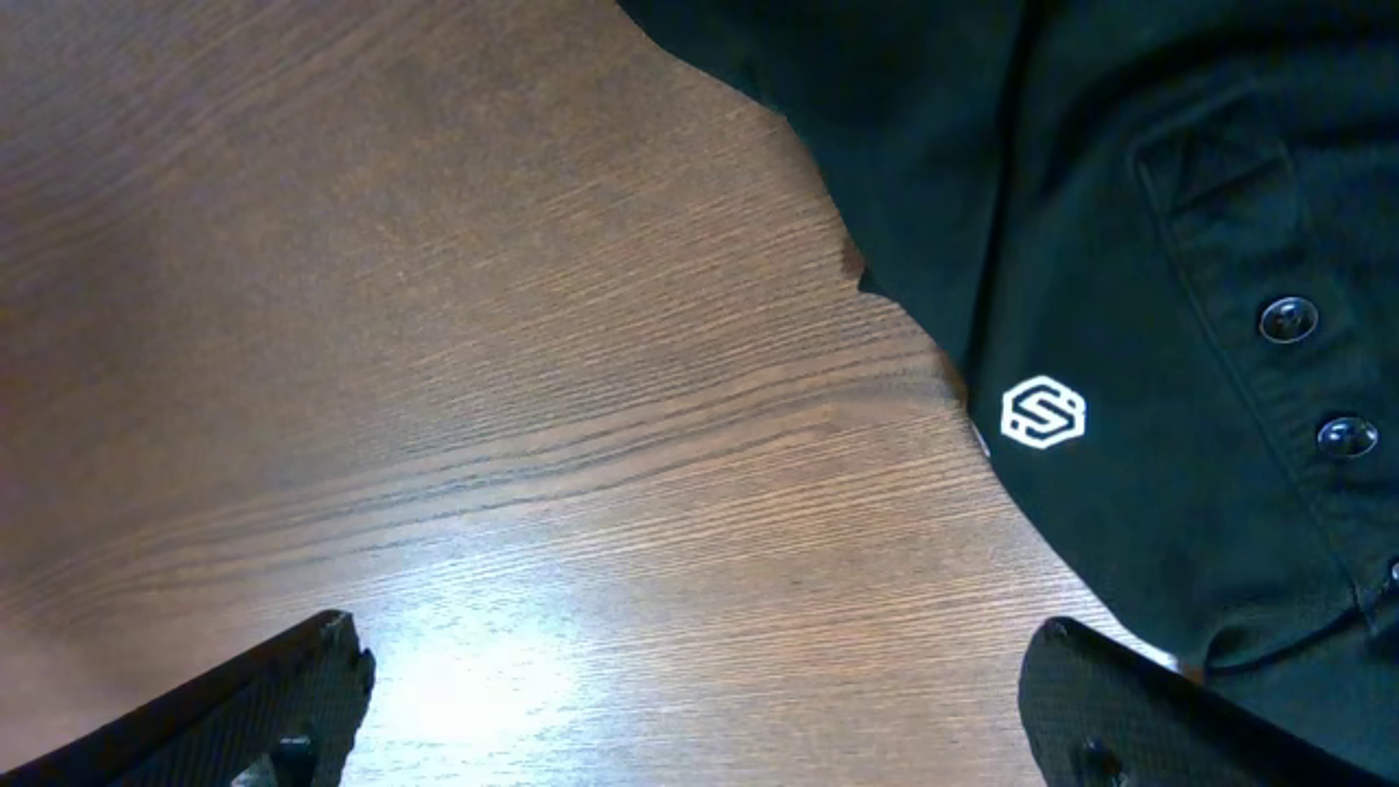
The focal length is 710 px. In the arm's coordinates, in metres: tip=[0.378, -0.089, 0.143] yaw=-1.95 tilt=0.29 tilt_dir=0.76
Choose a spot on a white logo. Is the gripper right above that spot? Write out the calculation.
White logo: at (1041, 405)
Where the gripper would land: (818, 363)
Error right in the image ≈ 0.065 m
Error up in the image ≈ -0.001 m
Image right, in the arm's axes = (cos(yaw), sin(yaw)) = (cos(-1.95), sin(-1.95)) = (-0.370, -0.929)
Image up, in the arm's axes = (-sin(yaw), cos(yaw)) = (0.929, -0.370)
Move = error right × image right + error up × image up = 0.065 × (-0.370, -0.929) + (-0.001) × (0.929, -0.370) = (-0.025, -0.060) m
Target = tip + move = (0.378, -0.089) + (-0.025, -0.060) = (0.353, -0.149) m
Distance to move = √((-0.025)² + (-0.060)²) = 0.065 m
Lined up (within 0.02 m)? 0.065 ≥ 0.02, so no
